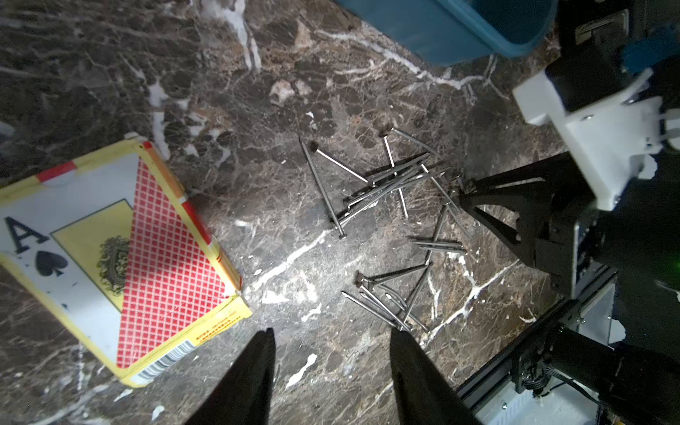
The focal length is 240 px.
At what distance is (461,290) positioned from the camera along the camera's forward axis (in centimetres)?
27.3

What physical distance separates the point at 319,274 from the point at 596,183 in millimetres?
184

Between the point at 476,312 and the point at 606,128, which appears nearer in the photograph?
the point at 606,128

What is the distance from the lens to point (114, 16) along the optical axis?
112mm

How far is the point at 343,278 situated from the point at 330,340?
0.05 metres

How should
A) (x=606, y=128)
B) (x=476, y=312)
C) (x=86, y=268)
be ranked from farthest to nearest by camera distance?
(x=476, y=312), (x=606, y=128), (x=86, y=268)

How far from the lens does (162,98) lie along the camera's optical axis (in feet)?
0.41

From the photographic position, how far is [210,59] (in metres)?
0.13

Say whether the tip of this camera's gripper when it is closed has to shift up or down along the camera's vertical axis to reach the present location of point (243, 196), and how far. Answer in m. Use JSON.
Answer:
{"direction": "up", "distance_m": 0.057}

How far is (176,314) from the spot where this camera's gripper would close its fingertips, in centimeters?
8.8

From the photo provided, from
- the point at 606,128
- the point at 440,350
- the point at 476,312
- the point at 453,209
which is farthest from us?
the point at 476,312

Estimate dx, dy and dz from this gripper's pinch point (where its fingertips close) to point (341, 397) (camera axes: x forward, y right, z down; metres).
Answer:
(0.117, 0.006, 0.109)

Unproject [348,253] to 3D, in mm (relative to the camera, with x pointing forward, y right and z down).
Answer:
(193, 12, 36)

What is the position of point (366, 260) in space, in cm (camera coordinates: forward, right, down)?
(20.3, 2.8, 4.3)

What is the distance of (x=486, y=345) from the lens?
31.6 cm

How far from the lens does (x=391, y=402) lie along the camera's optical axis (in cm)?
24.3

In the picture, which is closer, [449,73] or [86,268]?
[86,268]

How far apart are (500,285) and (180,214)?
0.36 m

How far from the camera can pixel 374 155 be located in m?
0.19

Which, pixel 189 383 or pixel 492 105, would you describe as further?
pixel 492 105

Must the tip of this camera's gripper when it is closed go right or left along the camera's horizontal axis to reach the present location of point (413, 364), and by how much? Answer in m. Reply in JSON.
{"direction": "right", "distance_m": 0.025}

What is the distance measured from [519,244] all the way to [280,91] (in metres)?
0.22

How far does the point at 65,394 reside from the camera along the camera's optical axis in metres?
0.12

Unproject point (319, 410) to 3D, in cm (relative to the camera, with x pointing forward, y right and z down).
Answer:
(20.3, -1.2, 16.3)

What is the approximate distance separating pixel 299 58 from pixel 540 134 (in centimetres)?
32.1

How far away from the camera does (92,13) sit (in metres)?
0.11

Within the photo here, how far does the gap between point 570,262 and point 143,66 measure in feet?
0.88
